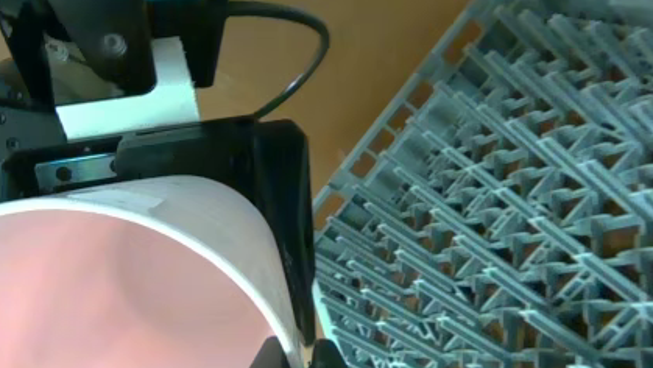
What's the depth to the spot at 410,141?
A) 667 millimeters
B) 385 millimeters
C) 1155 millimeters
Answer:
A)
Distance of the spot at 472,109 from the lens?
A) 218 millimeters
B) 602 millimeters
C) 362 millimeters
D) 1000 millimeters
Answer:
B)
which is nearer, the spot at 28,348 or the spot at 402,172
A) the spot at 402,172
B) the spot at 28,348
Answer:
B)
